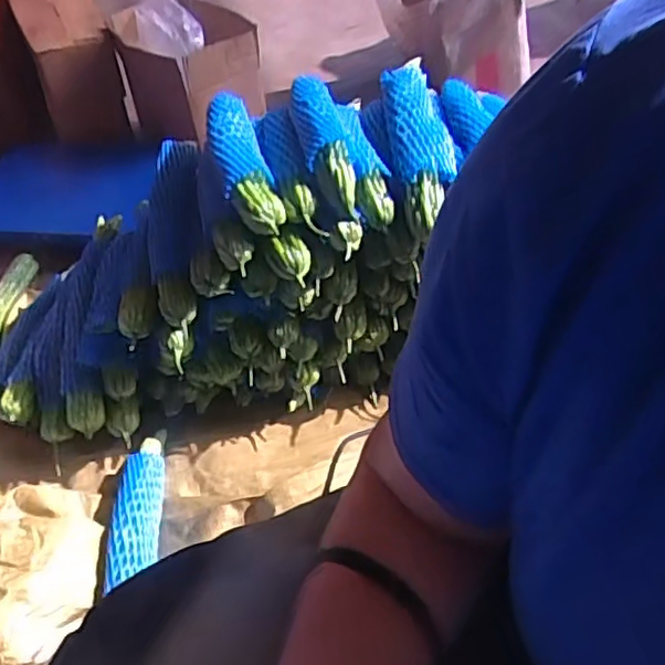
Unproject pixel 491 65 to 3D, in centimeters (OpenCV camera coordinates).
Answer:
(33.5, -56.4, 140.0)

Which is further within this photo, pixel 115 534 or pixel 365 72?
pixel 365 72

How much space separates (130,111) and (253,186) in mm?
786

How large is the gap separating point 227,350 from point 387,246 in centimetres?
25.0

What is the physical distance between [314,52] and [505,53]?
21.58 inches

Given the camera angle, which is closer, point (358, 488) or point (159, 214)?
point (358, 488)

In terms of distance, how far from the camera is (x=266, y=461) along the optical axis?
3.005 feet

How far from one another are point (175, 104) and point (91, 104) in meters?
0.175

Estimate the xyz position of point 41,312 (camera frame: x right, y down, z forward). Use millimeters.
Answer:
(-462, -32, 1051)

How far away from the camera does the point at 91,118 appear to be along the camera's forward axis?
4.486ft

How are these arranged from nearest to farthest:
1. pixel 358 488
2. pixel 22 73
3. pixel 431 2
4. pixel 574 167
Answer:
pixel 574 167
pixel 358 488
pixel 431 2
pixel 22 73

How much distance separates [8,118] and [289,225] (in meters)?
1.059

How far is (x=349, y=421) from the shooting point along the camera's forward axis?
0.947m

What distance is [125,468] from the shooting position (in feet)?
2.921

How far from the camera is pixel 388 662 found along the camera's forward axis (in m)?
0.393

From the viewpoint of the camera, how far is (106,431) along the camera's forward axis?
0.906 metres

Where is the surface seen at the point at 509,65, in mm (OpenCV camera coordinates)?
(377, -567, 1408)

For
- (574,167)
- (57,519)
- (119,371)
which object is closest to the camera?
(574,167)

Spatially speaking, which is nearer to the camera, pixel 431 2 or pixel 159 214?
pixel 159 214

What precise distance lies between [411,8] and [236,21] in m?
0.361

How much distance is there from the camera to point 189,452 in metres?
0.924

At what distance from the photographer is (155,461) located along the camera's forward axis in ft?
2.938

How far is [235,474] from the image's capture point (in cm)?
89.9
